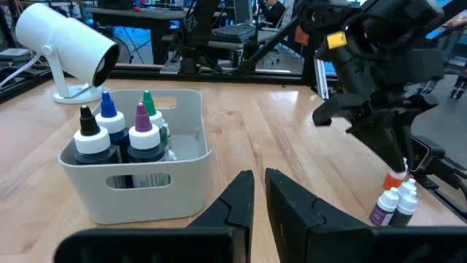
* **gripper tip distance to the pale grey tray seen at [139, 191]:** 0.166 m.
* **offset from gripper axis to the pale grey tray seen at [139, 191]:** Left 0.106 m; down 0.077 m.
